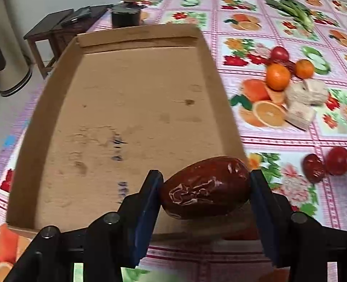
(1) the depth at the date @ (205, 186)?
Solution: 103 millimeters.
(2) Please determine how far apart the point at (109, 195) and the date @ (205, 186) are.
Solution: 121 millimeters.
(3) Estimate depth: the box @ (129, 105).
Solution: 260 millimeters.
